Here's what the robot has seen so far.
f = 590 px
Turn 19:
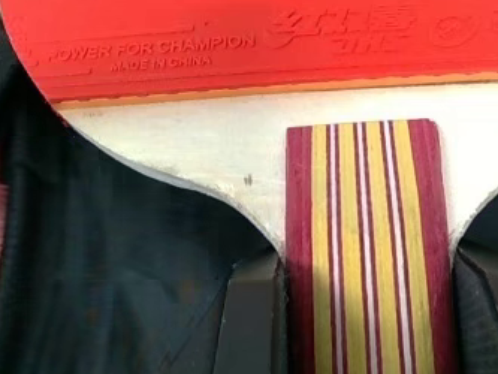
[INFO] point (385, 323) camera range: 80 mm.
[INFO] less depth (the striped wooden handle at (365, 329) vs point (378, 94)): The striped wooden handle at (365, 329).
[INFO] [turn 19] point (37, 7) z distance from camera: 119 mm.
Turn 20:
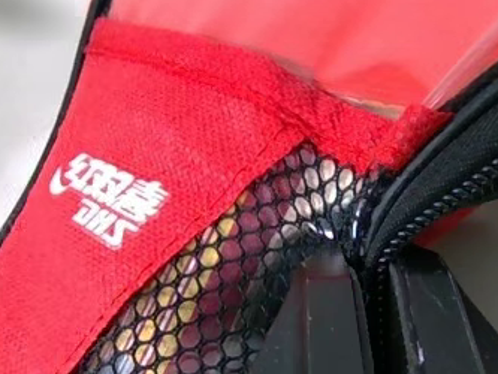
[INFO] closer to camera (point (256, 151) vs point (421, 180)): Point (421, 180).
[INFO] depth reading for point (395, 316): 72 mm.
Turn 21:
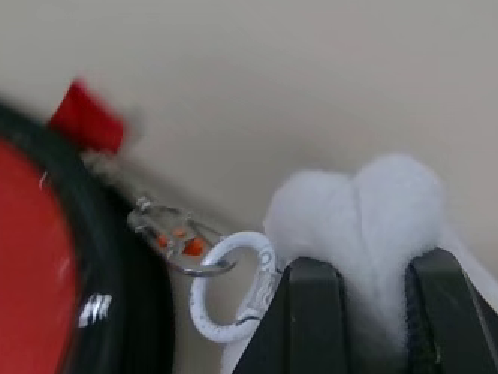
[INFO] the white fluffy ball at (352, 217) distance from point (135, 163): 118 mm.
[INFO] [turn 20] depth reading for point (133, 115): 134 mm.
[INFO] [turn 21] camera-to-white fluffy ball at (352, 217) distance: 85 mm.
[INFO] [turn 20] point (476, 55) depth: 81 mm.
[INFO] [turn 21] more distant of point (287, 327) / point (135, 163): Point (135, 163).
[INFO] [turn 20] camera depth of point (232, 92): 118 mm.
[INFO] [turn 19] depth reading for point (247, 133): 106 mm.
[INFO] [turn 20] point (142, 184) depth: 123 mm.
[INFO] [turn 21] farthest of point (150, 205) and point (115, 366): Point (150, 205).
